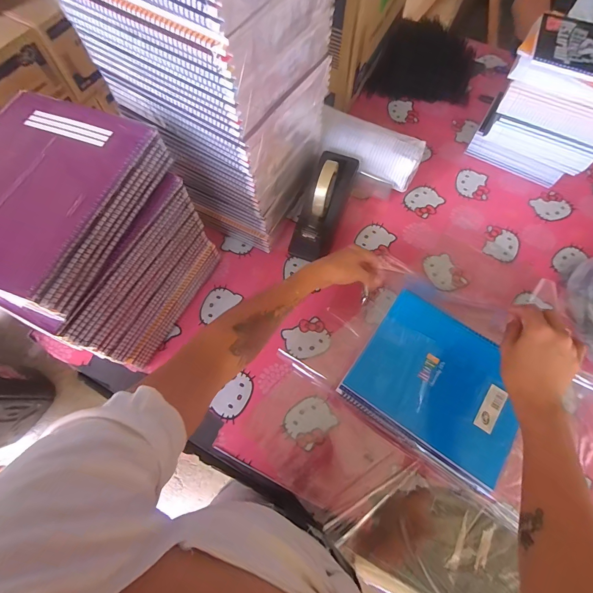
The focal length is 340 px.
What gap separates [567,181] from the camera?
2.502ft

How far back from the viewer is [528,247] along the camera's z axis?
0.694m

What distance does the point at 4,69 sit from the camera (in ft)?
4.010

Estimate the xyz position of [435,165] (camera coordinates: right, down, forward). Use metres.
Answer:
(0.322, -0.304, 0.783)

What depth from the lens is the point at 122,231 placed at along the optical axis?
0.418 metres

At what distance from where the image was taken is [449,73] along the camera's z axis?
863 millimetres

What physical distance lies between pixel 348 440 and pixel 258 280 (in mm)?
330

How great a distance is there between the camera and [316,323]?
62.7 cm

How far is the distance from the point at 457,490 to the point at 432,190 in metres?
0.584

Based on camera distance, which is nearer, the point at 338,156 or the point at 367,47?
the point at 338,156

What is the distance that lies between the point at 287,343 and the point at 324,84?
421 millimetres

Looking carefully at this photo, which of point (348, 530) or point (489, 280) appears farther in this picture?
point (489, 280)

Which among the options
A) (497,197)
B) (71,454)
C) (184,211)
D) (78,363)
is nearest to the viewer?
(71,454)

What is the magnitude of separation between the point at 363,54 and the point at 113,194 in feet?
2.204

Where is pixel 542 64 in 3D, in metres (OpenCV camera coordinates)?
(0.421, -0.396, 0.579)

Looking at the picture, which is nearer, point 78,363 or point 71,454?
point 71,454

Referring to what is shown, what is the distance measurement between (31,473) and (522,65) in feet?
2.798

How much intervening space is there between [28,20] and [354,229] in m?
1.479

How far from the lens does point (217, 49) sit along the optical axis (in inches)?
12.24

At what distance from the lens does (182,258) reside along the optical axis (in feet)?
1.825

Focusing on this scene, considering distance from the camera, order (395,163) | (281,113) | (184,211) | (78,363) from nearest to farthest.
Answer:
(281,113) → (184,211) → (78,363) → (395,163)

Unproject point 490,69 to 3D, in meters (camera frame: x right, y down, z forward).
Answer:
(0.520, -0.608, 0.905)

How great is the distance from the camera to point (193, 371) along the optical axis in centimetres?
38.2
